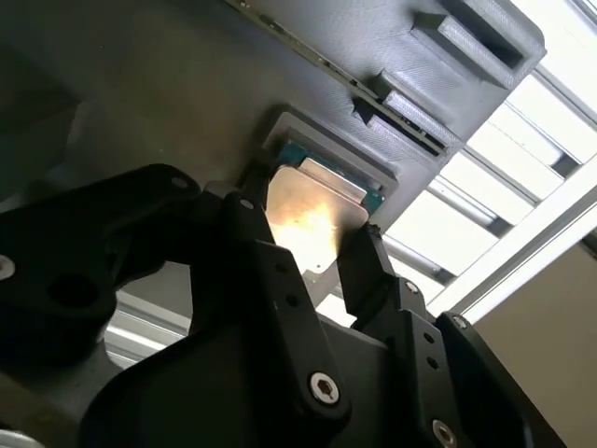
Q1. Estimate the distance that separates the cpu at 312,210 and point 337,349. Reply in plain English.
A1. Taking depth into account, the cpu at 312,210 and point 337,349 are 7.5 cm apart.

Q2. Can you measure point 376,173 to point 552,192? Reply in plain English.
A2. The vector from point 376,173 to point 552,192 has a length of 9.7 cm.

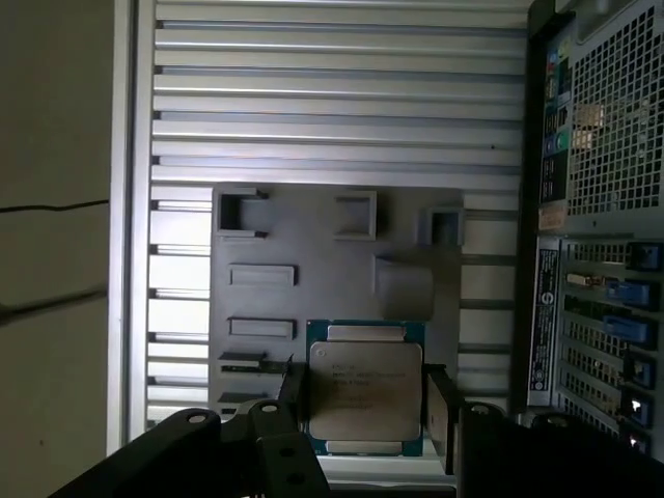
Q3. Estimate the distance that separates the cpu at 364,390 and point 9,335. Reply in plain English.
A3. Taking depth into account, the cpu at 364,390 and point 9,335 are 143.7 cm apart.

Q4. Can you measure the grey fixture plate at 333,275 to point 363,220? Reply in plain English.
A4. The vector from the grey fixture plate at 333,275 to point 363,220 has a length of 5.4 cm.

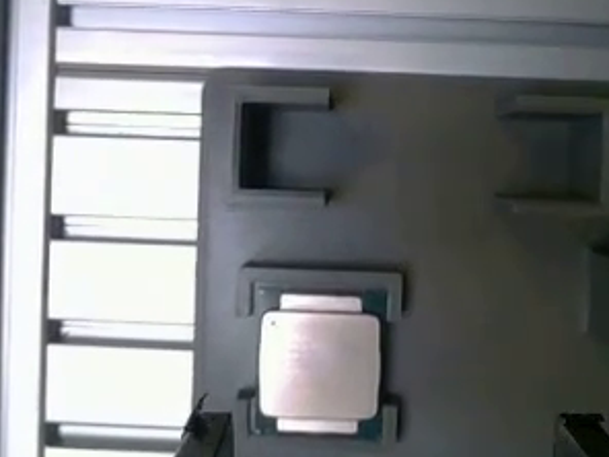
Q5. Estimate the distance that separates point 289,320 and the cpu at 324,367. Reply in plain English.
A5. Taking depth into account, point 289,320 and the cpu at 324,367 are 2.1 cm apart.

Q6. Can you measure point 130,190 to point 548,388? Reply in plain English.
A6. The vector from point 130,190 to point 548,388 has a length of 17.2 cm.

